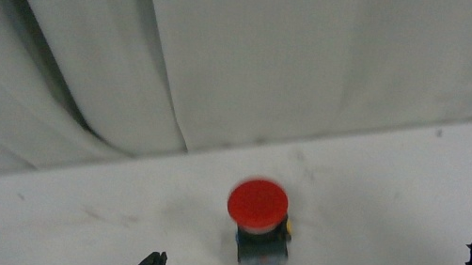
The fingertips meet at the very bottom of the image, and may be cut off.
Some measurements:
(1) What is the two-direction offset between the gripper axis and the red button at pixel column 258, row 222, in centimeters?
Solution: 1.8 cm to the left, then 7.2 cm down
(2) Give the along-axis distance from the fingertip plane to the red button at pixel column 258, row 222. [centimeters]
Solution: roughly 10.6 cm
